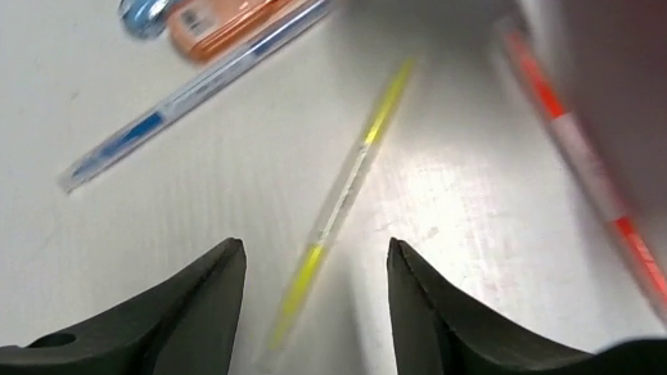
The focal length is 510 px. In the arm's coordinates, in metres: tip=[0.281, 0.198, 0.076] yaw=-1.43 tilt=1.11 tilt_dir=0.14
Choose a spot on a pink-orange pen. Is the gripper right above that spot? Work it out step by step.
Pink-orange pen: at (568, 134)
Spot straight below the gripper: (321, 269)
Offset right in the image ≈ 0.106 m
Offset up in the image ≈ 0.058 m
Image right, in the arm's axes = (cos(yaw), sin(yaw)) = (cos(-1.43), sin(-1.43)) = (0.140, -0.990)
Image up, in the arm's axes = (-sin(yaw), cos(yaw)) = (0.990, 0.140)
Move = offset right × image right + offset up × image up = 0.106 × (0.140, -0.990) + 0.058 × (0.990, 0.140) = (0.072, -0.097) m
New position = tip + move = (0.281, 0.198) + (0.072, -0.097) = (0.353, 0.101) m
Distance to move = √(0.072² + (-0.097)²) = 0.121 m
Lined up (within 0.02 m)? 0.121 ≥ 0.02, so no
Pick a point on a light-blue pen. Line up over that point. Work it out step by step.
Light-blue pen: at (279, 34)
Spot straight below the gripper: (321, 269)
Offset right in the image ≈ -0.020 m
Offset up in the image ≈ 0.107 m
Image right, in the arm's axes = (cos(yaw), sin(yaw)) = (cos(-1.43), sin(-1.43)) = (0.140, -0.990)
Image up, in the arm's axes = (-sin(yaw), cos(yaw)) = (0.990, 0.140)
Move = offset right × image right + offset up × image up = -0.020 × (0.140, -0.990) + 0.107 × (0.990, 0.140) = (0.103, 0.035) m
New position = tip + move = (0.281, 0.198) + (0.103, 0.035) = (0.384, 0.233) m
Distance to move = √(0.103² + 0.035²) = 0.109 m
Already lined up (within 0.02 m)? 0.109 ≥ 0.02, so no
